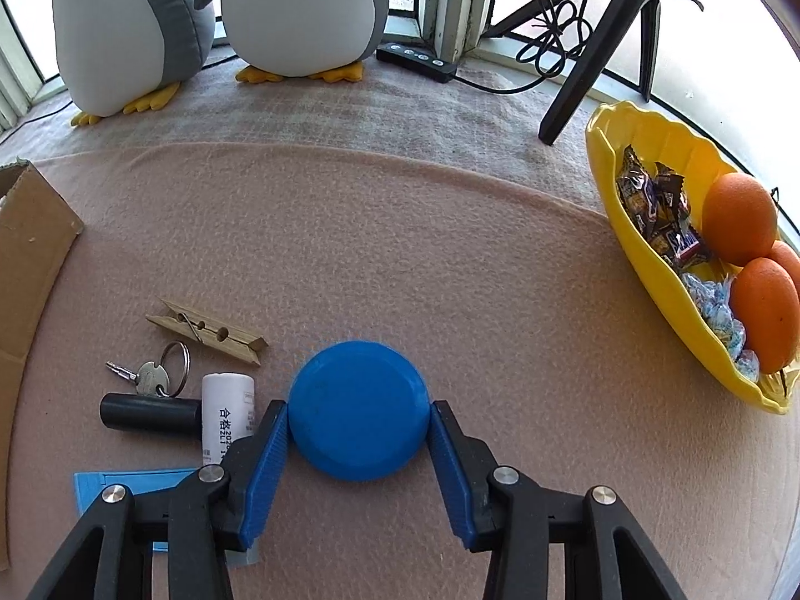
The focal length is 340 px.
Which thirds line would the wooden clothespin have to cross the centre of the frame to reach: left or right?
Right.
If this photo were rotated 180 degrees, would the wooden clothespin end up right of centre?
Yes.
